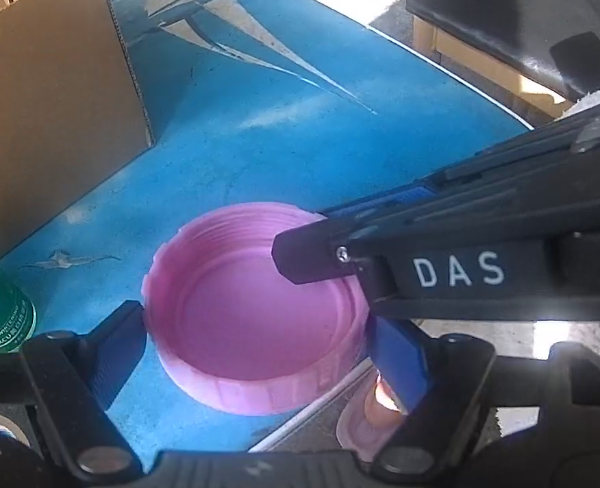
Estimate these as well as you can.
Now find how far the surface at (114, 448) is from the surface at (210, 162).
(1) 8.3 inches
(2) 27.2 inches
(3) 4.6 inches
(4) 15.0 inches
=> 1
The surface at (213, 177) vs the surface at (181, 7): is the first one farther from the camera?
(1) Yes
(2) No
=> 2
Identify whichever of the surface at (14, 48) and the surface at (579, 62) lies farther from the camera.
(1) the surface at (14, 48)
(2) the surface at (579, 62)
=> 2
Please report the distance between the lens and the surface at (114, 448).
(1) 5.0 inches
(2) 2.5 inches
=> 2
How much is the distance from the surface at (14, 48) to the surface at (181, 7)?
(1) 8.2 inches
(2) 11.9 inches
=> 1
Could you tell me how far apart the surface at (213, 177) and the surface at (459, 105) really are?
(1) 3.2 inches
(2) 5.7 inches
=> 2
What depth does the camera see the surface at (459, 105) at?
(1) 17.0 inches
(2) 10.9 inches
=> 2
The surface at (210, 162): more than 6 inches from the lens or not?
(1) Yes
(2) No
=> 1
